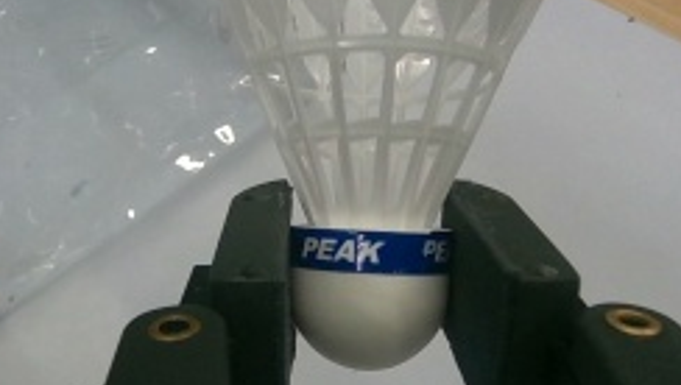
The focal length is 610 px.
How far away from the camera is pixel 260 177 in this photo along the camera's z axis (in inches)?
11.89

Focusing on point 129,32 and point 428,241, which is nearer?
point 428,241

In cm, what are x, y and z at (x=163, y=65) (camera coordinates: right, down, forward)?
(-10.1, -7.2, 35.0)

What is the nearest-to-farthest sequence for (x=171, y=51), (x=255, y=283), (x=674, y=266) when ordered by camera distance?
(x=255, y=283), (x=674, y=266), (x=171, y=51)

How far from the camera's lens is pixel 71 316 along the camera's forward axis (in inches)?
10.54

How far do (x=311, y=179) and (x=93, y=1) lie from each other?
1.141 ft

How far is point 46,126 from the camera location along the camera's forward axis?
0.331 metres

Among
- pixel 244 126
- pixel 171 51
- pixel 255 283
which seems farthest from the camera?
pixel 171 51

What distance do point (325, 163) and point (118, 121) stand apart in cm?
26.6

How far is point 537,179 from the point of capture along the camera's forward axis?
0.289m

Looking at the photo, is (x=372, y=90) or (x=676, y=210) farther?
(x=676, y=210)

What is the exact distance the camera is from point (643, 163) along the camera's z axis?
290 millimetres

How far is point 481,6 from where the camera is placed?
0.287 feet

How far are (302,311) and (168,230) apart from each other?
207 mm

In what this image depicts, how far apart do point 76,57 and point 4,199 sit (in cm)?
10.0

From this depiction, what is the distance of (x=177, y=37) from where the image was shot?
0.361 meters

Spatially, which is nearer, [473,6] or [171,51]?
[473,6]

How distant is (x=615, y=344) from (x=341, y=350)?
0.042m

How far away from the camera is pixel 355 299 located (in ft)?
0.306

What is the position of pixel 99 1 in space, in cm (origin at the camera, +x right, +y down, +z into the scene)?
(-15.2, -11.9, 38.6)

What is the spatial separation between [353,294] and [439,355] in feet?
0.544

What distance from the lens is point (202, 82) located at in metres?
0.340

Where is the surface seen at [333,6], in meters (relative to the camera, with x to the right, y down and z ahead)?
(-0.001, -0.025, 0.086)
